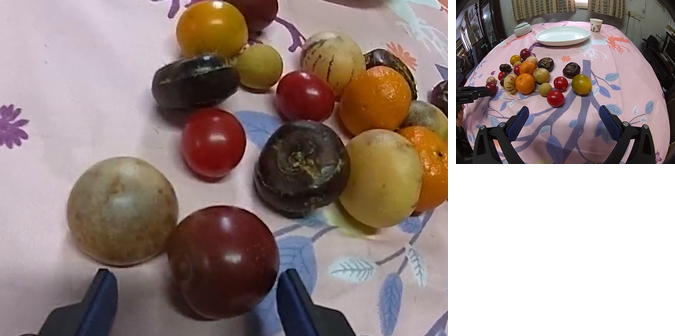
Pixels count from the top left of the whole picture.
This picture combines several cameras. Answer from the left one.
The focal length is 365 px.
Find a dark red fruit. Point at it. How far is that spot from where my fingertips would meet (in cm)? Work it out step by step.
Where the fingertips would meet: at (194, 276), depth ≈ 13.1 cm
Dark red fruit: at (222, 261), depth ≈ 11.0 cm
Forward = object depth - fingertip depth = 11.0 - 13.1 = -2.1 cm
Right of the fingertips ≈ 0.9 cm
Down from the fingertips ≈ -1.0 cm
Distance = √(forward² + right² + down²) = √((-2.1)² + 0.9² + (-1.0)²) = 2.5 cm
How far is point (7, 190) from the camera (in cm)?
14.1
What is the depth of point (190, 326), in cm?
12.9
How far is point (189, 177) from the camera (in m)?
0.163
